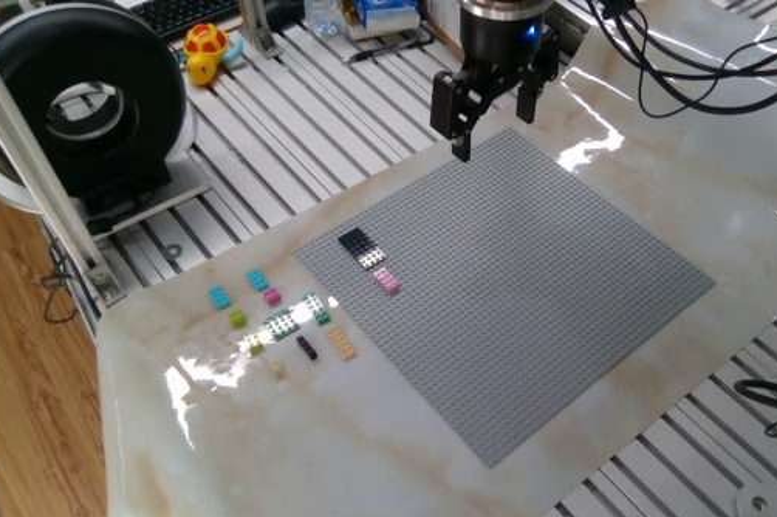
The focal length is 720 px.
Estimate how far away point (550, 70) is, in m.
0.72
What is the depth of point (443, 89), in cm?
64.5
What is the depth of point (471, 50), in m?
0.64
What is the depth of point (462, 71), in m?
0.65
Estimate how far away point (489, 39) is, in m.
0.62
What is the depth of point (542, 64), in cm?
73.5
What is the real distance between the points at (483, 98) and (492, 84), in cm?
1.5
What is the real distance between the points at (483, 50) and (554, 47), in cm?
10.4
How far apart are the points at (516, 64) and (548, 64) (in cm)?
5.7
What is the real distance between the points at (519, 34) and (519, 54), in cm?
2.0
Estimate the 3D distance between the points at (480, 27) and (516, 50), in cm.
3.7
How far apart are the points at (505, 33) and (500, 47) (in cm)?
1.4
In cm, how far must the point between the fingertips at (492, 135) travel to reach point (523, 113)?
4.4
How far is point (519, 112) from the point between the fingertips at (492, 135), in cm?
4.4
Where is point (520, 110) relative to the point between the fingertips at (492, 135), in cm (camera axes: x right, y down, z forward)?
3.0, -2.9, 1.5
